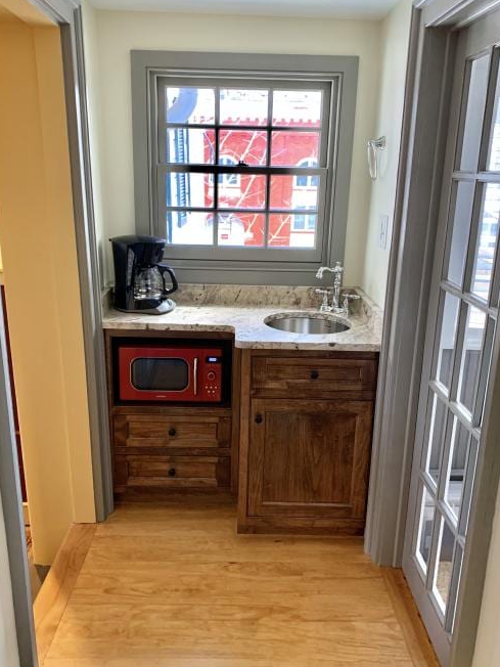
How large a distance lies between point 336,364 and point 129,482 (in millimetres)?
1148

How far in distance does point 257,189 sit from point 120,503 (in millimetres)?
1684

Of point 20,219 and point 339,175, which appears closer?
point 20,219

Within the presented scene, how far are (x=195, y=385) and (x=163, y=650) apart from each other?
105 cm

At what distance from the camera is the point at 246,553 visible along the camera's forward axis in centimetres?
233

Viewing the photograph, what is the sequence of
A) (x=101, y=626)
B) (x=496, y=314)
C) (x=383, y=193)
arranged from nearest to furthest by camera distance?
(x=496, y=314) → (x=101, y=626) → (x=383, y=193)

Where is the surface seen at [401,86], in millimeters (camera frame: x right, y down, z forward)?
(593, -968, 2148)

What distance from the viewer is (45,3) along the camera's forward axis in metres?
1.68

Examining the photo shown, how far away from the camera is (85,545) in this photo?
92.2 inches

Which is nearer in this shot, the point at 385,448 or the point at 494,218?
the point at 494,218

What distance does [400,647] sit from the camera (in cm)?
190

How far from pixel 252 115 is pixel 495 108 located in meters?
1.36

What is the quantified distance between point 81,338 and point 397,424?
1.32m

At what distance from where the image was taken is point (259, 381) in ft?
7.34

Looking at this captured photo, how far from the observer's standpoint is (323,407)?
89.3 inches

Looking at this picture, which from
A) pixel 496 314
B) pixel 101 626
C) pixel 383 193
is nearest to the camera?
pixel 496 314

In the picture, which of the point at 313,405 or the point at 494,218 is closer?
the point at 494,218

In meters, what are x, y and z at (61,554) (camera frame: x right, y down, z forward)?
(-0.79, 0.93, 2.27)

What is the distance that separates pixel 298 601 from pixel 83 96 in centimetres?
210

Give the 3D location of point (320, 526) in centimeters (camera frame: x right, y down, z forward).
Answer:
(31, 85, 243)

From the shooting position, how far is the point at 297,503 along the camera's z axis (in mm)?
2392

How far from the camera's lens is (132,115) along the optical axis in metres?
2.55

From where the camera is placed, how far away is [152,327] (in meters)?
2.37
